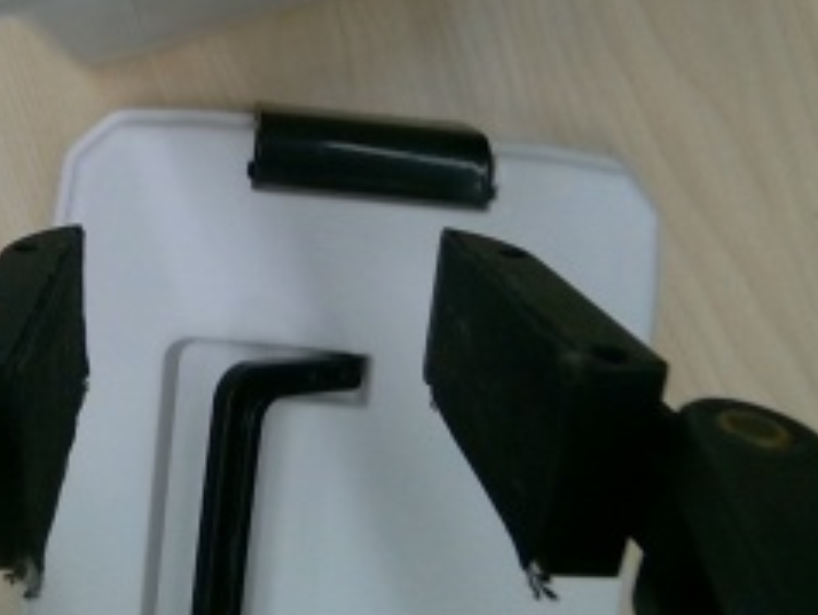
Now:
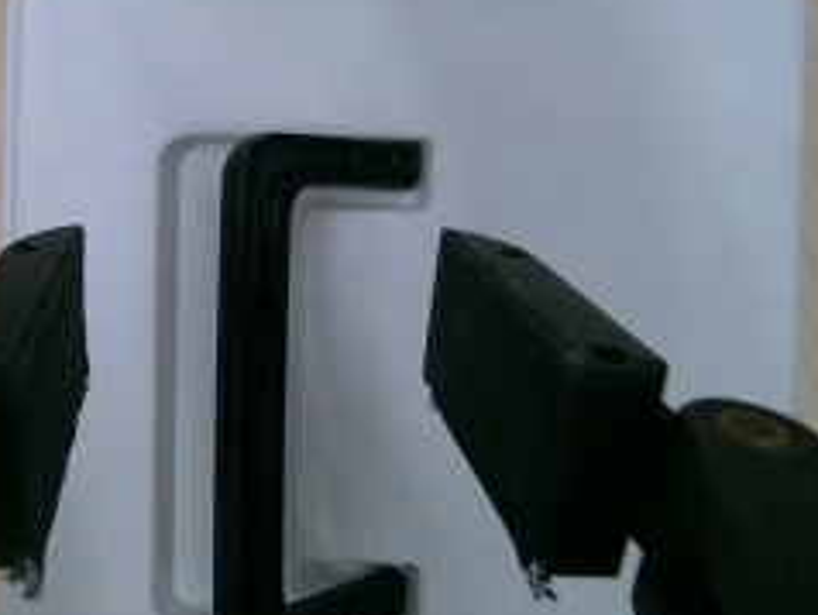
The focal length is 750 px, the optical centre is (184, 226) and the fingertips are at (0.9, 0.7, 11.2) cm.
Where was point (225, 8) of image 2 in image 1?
[224, 243]
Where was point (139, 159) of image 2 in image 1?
[150, 351]
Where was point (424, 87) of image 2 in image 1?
[371, 317]
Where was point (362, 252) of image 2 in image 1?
[316, 444]
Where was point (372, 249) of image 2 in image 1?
[324, 441]
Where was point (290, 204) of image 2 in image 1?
[263, 412]
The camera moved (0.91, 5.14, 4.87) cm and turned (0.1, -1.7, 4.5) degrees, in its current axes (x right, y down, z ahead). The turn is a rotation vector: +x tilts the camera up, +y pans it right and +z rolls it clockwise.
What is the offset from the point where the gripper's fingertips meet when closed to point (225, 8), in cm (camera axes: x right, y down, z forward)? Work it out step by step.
Match in image 1: (224, 243)
Lens distortion: small
Without the rotation = (224, 243) rotated by (-0.1, 1.7, -4.5) degrees = (248, 240)
Parallax in y = 240 - 8 = 232 px
Pixels from centre = 240 - 226 = 14 px
Depth = (focal length * move down - pixels from centre * move ahead) / parallax = (750 * 5.14 - 14 * 4.87) / 232 = (3855 - 68.18) / 232 = 3786.82 / 232 = 16.3 cm
Right of the camera = (x - centre x) * depth / focal length = (225 - 184) * 16.3 / 750 = 0.9 cm
Down from the camera = (y - centre y) * depth / focal length = (8 - 226) * 16.3 / 750 = -4.7 cm
Offset = (right, down, depth) - fingertips = (0.9, -4.7, 16.3) - (0.9, 0.7, 11.2) = (0.0, -5.4, 5.1) cm
Between the fingers? no
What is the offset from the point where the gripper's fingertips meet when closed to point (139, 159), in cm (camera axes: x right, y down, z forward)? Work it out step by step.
Match in image 1: (150, 351)
Lens distortion: small
Without the rotation = (150, 351) rotated by (-0.1, 1.7, -4.5) degrees = (182, 354)
Parallax in y = 354 - 159 = 195 px
Pixels from centre = 354 - 226 = 128 px
Depth = (focal length * move down - pixels from centre * move ahead) / parallax = (750 * 5.14 - 128 * 4.87) / 195 = (3855 - 623.36) / 195 = 3231.64 / 195 = 16.6 cm
Right of the camera = (x - centre x) * depth / focal length = (139 - 184) * 16.6 / 750 = -1.0 cm
Down from the camera = (y - centre y) * depth / focal length = (159 - 226) * 16.6 / 750 = -1.5 cm
Offset = (right, down, depth) - fingertips = (-1.0, -1.5, 16.6) - (0.9, 0.7, 11.2) = (-1.9, -2.2, 5.4) cm
Between the fingers? no
